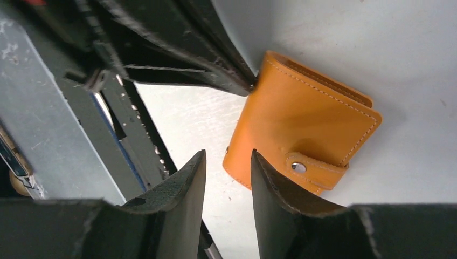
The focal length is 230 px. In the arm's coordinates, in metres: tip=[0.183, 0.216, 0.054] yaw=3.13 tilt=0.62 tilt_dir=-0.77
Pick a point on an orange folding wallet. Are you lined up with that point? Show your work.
Orange folding wallet: at (308, 121)
Going straight down, the gripper lands at: (246, 136)
Gap right in the image ≈ 0.042 m
Gap up in the image ≈ 0.023 m
Image right, in the arm's axes = (cos(yaw), sin(yaw)) = (cos(3.13), sin(3.13)) = (-1.000, 0.012)
Image up, in the arm's axes = (-sin(yaw), cos(yaw)) = (-0.012, -1.000)
Move = gap right × image right + gap up × image up = 0.042 × (-1.000, 0.012) + 0.023 × (-0.012, -1.000) = (-0.042, -0.022) m
Goal = tip + move = (0.183, 0.216) + (-0.042, -0.022) = (0.141, 0.194) m
Length of the move = √((-0.042)² + (-0.022)²) = 0.047 m
Lined up (within 0.02 m)? 0.047 ≥ 0.02, so no
